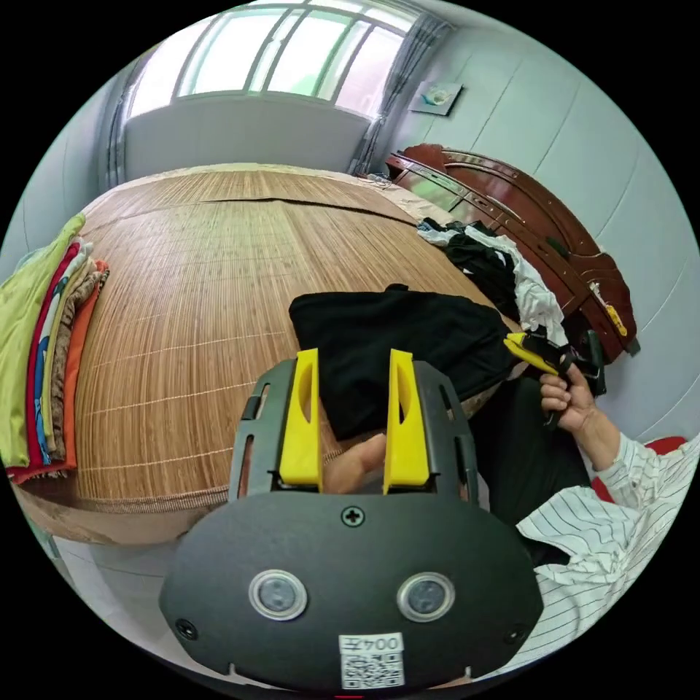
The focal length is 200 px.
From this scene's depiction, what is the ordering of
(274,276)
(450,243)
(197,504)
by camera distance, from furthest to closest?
(450,243) → (274,276) → (197,504)

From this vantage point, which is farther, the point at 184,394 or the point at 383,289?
the point at 383,289

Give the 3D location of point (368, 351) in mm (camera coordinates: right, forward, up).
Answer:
(24, 328, 6)

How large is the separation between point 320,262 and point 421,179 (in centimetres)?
185.9

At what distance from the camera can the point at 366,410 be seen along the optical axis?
0.861 feet

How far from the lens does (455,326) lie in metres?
0.465

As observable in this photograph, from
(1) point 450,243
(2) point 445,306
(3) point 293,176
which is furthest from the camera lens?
(3) point 293,176

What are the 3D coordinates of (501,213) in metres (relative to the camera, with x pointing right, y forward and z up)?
(1.052, 1.022, 1.013)

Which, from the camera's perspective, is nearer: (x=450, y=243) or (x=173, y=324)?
(x=173, y=324)

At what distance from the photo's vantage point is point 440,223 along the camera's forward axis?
3.893 ft

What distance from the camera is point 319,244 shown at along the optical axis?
1.747 ft

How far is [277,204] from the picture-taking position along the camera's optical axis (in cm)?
63.9

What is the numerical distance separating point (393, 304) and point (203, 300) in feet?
1.201

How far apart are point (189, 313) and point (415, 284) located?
0.558 meters

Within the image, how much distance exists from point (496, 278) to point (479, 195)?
105.0 cm

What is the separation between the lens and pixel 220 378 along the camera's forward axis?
245 mm

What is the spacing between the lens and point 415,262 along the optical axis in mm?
666

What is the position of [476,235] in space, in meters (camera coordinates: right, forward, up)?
(0.690, 0.917, 0.676)

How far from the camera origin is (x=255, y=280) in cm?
37.6

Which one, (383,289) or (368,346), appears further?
(383,289)

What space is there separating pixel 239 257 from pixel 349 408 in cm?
41.9

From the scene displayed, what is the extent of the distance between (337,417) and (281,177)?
142.0 centimetres

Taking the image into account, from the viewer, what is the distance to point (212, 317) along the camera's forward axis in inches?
11.58
